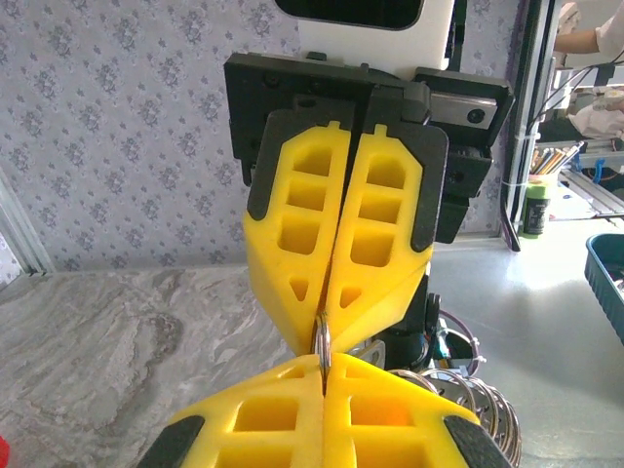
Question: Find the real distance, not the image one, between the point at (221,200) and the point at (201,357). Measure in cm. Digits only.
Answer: 33.5

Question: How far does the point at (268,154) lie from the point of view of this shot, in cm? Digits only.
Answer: 11.2

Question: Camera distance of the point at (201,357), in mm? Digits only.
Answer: 560

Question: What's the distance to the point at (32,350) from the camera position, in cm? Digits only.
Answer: 60.2

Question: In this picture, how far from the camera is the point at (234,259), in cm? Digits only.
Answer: 85.2

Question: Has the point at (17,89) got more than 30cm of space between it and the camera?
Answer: Yes

